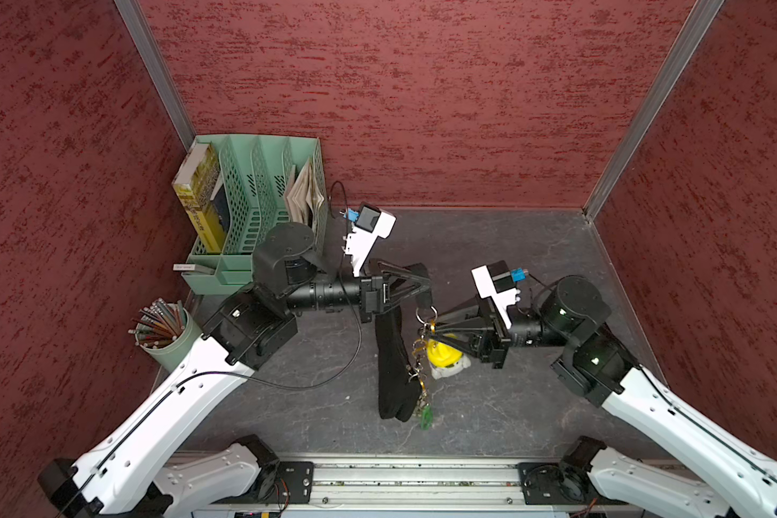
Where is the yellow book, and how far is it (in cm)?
(193, 185), 92.2 cm
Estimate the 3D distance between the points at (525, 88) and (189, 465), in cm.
101.4
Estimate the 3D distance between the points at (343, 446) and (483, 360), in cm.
43.0
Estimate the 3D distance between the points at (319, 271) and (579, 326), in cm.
34.4
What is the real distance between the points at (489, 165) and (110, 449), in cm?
104.6
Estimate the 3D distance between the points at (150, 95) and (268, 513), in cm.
93.7
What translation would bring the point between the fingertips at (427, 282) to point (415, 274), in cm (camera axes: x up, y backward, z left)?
1.1, 1.1, 1.7
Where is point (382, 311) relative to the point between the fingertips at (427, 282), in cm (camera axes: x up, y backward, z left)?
-3.7, 2.3, 6.3
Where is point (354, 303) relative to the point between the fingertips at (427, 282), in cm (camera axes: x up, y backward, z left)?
-2.4, 3.7, 10.0
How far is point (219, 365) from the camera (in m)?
0.425
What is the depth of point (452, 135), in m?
1.058
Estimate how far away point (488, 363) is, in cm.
54.3
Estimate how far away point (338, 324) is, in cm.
98.1
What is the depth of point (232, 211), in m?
1.077
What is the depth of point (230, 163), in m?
1.047
